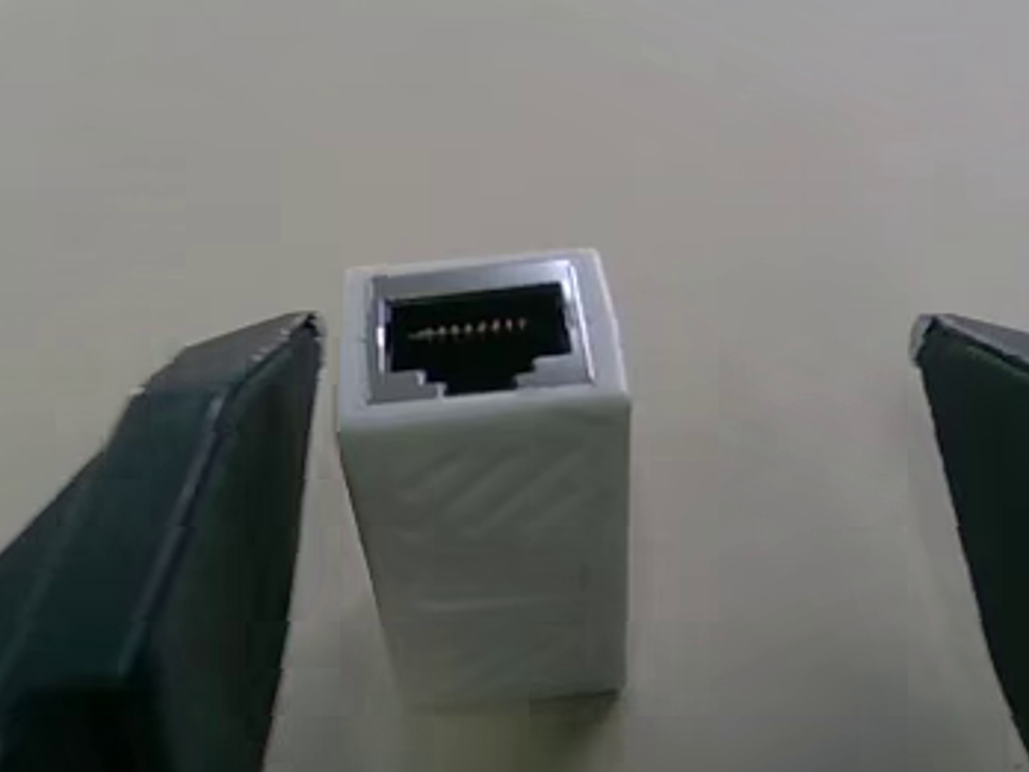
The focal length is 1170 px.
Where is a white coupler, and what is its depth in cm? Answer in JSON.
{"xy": [483, 468], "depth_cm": 9.2}
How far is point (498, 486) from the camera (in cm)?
9.3
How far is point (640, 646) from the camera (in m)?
0.106
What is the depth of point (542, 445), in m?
0.090
